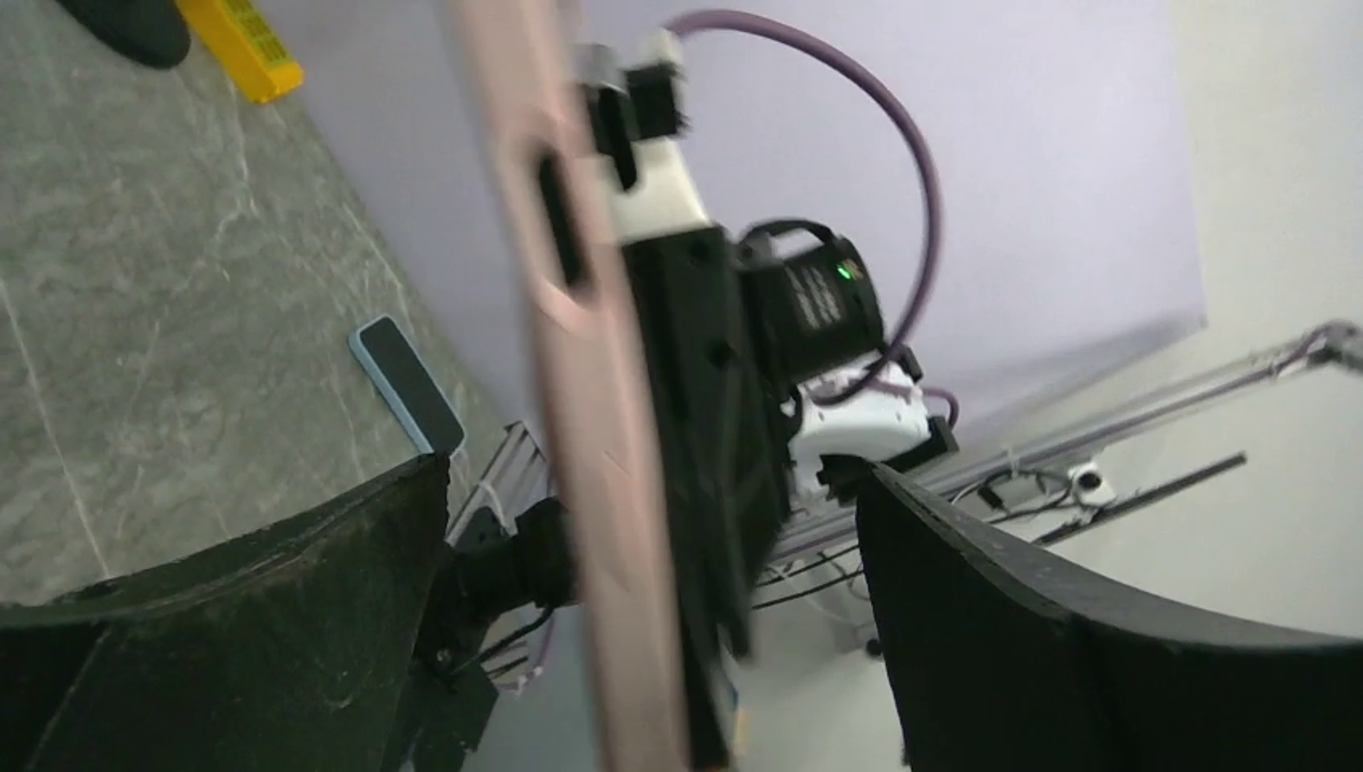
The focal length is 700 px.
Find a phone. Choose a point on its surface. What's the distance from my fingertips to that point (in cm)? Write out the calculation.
Where the fingertips would meet: at (651, 472), depth ~ 14.9 cm
Phone: at (381, 346), depth ~ 65.2 cm
Forward = object depth - fingertip depth = 65.2 - 14.9 = 50.3 cm
Right of the fingertips ~ -27.5 cm
Down from the fingertips ~ -5.9 cm
Distance = sqrt(forward**2 + right**2 + down**2) = sqrt(50.3**2 + (-27.5)**2 + (-5.9)**2) = 57.6 cm
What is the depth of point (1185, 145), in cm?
80.4
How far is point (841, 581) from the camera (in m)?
0.919
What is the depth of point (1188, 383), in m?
0.822
